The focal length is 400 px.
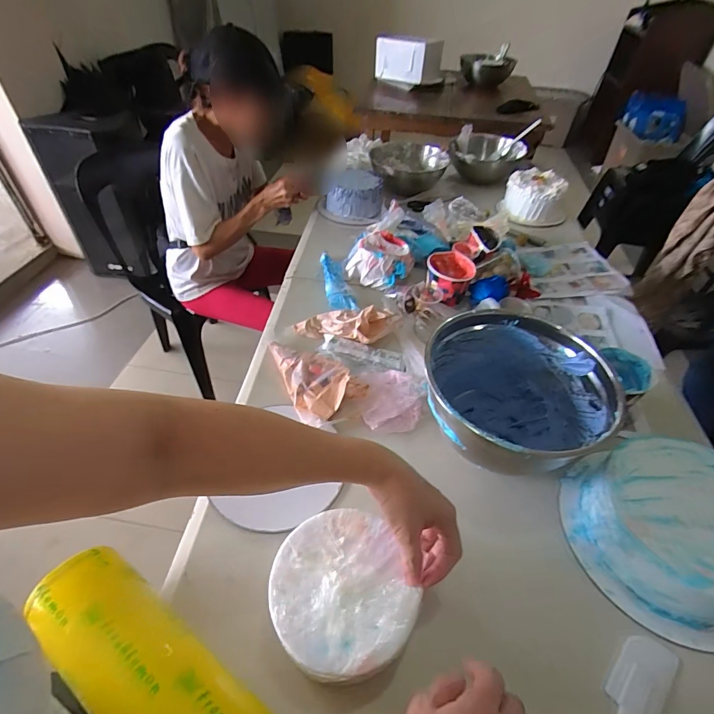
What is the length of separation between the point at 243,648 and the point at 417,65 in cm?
171.6

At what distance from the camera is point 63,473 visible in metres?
0.257

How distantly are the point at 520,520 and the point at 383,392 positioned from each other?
0.856ft

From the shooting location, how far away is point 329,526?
0.447 meters

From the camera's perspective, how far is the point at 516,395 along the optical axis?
65.7cm

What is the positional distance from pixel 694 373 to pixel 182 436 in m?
1.342

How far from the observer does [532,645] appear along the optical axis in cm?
47.1

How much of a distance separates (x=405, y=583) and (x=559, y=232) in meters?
1.026

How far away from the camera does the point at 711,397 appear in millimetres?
1086

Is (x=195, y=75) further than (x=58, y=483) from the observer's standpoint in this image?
Yes

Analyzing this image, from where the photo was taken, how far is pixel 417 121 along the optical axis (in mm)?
1409

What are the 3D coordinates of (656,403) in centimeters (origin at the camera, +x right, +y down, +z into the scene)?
(51.1, 7.9, 68.8)

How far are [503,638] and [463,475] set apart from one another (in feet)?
0.633

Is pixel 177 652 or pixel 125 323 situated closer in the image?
pixel 177 652

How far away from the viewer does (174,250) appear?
46.79 inches

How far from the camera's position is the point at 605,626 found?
454 mm

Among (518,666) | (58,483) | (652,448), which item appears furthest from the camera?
(652,448)

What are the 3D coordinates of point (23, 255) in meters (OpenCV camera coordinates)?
(-1.671, -0.508, 2.029)

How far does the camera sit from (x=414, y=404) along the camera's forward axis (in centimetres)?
63.8

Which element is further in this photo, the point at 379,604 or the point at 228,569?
the point at 228,569

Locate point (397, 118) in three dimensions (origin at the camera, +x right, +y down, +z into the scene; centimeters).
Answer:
(14.4, -84.2, 142.5)

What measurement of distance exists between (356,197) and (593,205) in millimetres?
1318

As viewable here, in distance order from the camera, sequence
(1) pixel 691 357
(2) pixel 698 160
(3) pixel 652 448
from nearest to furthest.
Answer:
(3) pixel 652 448, (1) pixel 691 357, (2) pixel 698 160
